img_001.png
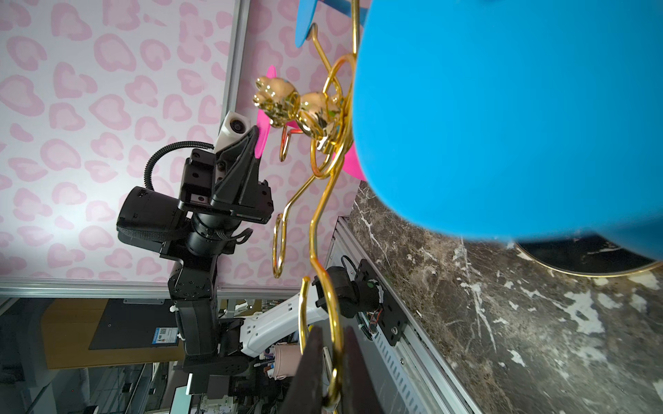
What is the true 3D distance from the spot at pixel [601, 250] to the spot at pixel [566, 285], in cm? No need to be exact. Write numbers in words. five centimetres
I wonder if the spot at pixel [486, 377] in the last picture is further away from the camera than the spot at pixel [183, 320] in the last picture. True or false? false
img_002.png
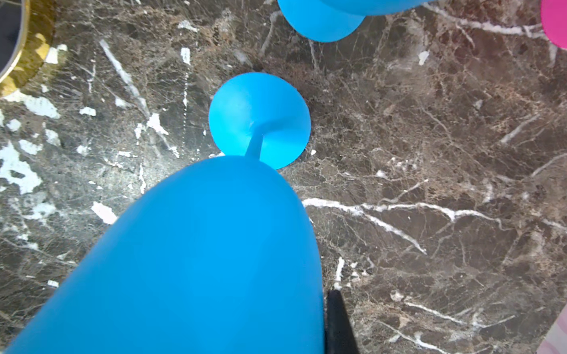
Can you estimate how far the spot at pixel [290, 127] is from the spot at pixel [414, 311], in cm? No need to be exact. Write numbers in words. twenty-four centimetres
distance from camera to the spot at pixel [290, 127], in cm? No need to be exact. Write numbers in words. twenty-one centimetres
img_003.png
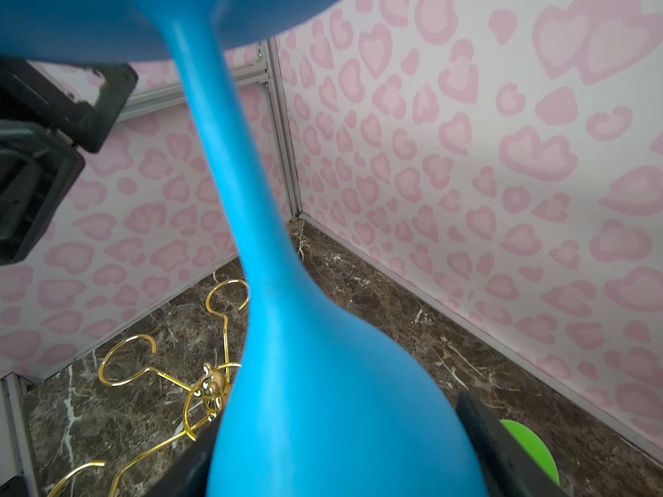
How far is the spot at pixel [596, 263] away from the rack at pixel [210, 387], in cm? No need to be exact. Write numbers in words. sixty-nine centimetres
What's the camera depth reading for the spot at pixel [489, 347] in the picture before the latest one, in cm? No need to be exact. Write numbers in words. thirty-one centimetres
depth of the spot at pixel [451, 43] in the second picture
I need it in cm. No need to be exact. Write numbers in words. twenty centimetres
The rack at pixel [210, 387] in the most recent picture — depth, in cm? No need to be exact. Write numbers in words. fifty-five centimetres
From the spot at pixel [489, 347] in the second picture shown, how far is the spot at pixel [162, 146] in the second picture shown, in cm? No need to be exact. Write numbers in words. forty-two centimetres
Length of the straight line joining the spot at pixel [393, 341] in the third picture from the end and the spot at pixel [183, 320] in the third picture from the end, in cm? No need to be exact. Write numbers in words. thirty-nine centimetres
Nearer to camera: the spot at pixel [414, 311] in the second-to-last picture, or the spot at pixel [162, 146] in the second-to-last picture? the spot at pixel [162, 146] in the second-to-last picture
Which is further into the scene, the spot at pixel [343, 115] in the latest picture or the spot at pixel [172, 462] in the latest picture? the spot at pixel [343, 115] in the latest picture
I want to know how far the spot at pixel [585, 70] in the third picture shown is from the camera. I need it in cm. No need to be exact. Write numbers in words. thirty centimetres
